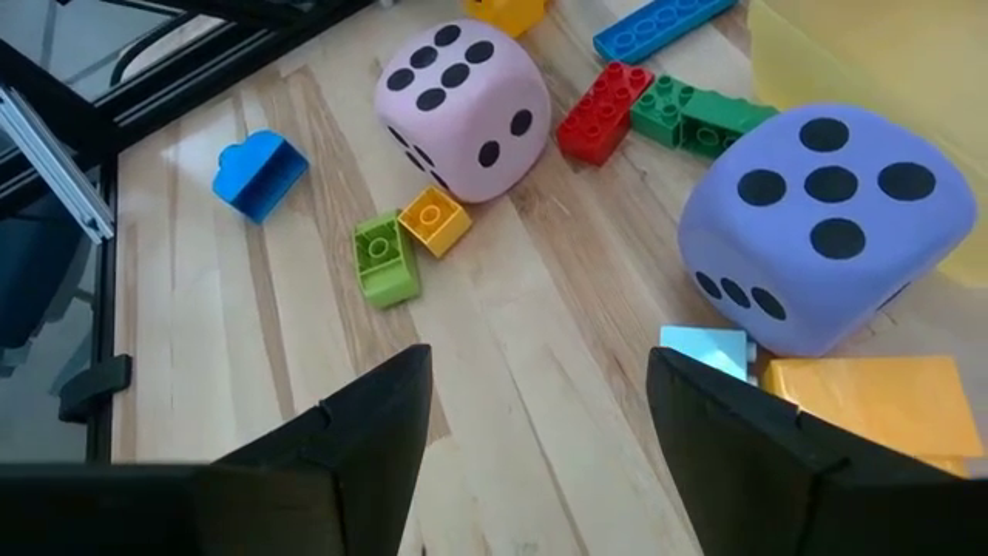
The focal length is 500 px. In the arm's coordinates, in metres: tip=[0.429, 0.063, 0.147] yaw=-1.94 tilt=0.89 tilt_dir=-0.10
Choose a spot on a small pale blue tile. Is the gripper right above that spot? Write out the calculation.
Small pale blue tile: pixel (709, 348)
Where the gripper would land: (620, 463)
Offset right in the picture ≈ 0.048 m
Offset up in the picture ≈ 0.048 m
Picture right, in the arm's axes = (cos(yaw), sin(yaw)) = (cos(-1.94), sin(-1.94)) = (-0.361, -0.933)
Picture up, in the arm's axes = (-sin(yaw), cos(yaw)) = (0.933, -0.361)
Move = offset right · picture right + offset up · picture up = 0.048 · (-0.361, -0.933) + 0.048 · (0.933, -0.361) = (0.027, -0.062) m
New position = tip + move = (0.429, 0.063) + (0.027, -0.062) = (0.456, 0.001) m
Distance to move = √(0.027² + (-0.062)²) = 0.068 m
Lined up (within 0.02 m)? 0.068 ≥ 0.02, so no
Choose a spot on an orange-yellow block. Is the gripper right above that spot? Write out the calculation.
Orange-yellow block: pixel (865, 393)
Where the gripper would land: (620, 463)
Offset right in the picture ≈ 0.100 m
Offset up in the picture ≈ 0.018 m
Picture right, in the arm's axes = (cos(yaw), sin(yaw)) = (cos(-1.94), sin(-1.94)) = (-0.361, -0.933)
Picture up, in the arm's axes = (-sin(yaw), cos(yaw)) = (0.933, -0.361)
Move = offset right · picture right + offset up · picture up = 0.100 · (-0.361, -0.933) + 0.018 · (0.933, -0.361) = (-0.019, -0.100) m
New position = tip + move = (0.429, 0.063) + (-0.019, -0.100) = (0.410, -0.037) m
Distance to move = √((-0.019)² + (-0.100)²) = 0.102 m
Lined up (within 0.02 m)? 0.102 ≥ 0.02, so no
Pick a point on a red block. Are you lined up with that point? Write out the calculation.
Red block: pixel (613, 107)
Where the gripper would land: (620, 463)
Offset right in the picture ≈ 0.021 m
Offset up in the picture ≈ 0.202 m
Picture right, in the arm's axes = (cos(yaw), sin(yaw)) = (cos(-1.94), sin(-1.94)) = (-0.361, -0.933)
Picture up, in the arm's axes = (-sin(yaw), cos(yaw)) = (0.933, -0.361)
Move = offset right · picture right + offset up · picture up = 0.021 · (-0.361, -0.933) + 0.202 · (0.933, -0.361) = (0.181, -0.093) m
New position = tip + move = (0.429, 0.063) + (0.181, -0.093) = (0.610, -0.030) m
Distance to move = √(0.181² + (-0.093)²) = 0.203 m
Lined up (within 0.02 m)? 0.203 ≥ 0.02, so no
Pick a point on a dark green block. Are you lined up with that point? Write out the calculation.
Dark green block: pixel (697, 115)
Where the gripper would land: (620, 463)
Offset right in the picture ≈ 0.064 m
Offset up in the picture ≈ 0.175 m
Picture right, in the arm's axes = (cos(yaw), sin(yaw)) = (cos(-1.94), sin(-1.94)) = (-0.361, -0.933)
Picture up, in the arm's axes = (-sin(yaw), cos(yaw)) = (0.933, -0.361)
Move = offset right · picture right + offset up · picture up = 0.064 · (-0.361, -0.933) + 0.175 · (0.933, -0.361) = (0.140, -0.123) m
New position = tip + move = (0.429, 0.063) + (0.140, -0.123) = (0.569, -0.060) m
Distance to move = √(0.140² + (-0.123)²) = 0.186 m
Lined up (within 0.02 m)? 0.186 ≥ 0.02, so no
